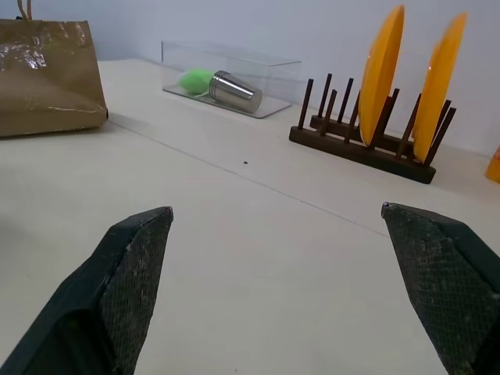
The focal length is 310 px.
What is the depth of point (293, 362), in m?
0.167
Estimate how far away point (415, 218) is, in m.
0.083
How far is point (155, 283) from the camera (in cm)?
8.7
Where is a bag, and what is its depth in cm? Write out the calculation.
Location: (51, 89)
Edges: (53, 21), (53, 130)
Apparent size = 130 - 21 = 109 px
Actual size ≈ 13.0 cm
Depth = focal length * actual size / apparent size = 310 * 13.0 / 109 = 37.0 cm
